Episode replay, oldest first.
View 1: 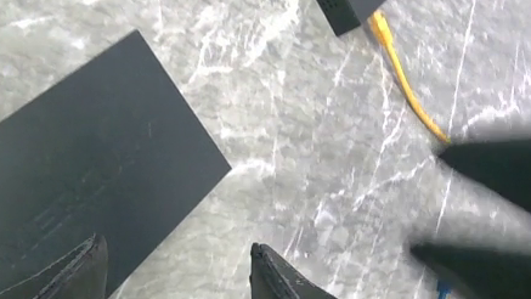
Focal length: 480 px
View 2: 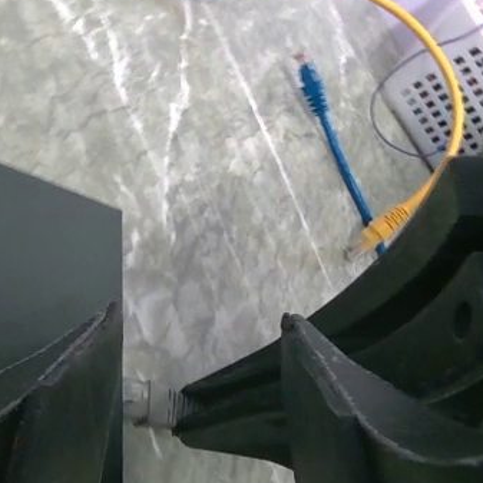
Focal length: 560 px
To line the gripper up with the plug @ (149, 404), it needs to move 0.016 meters left.
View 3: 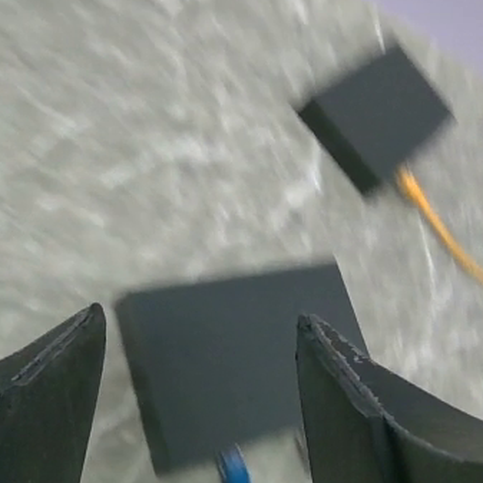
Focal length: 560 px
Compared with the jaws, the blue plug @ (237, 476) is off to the right.
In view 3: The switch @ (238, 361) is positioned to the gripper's right.
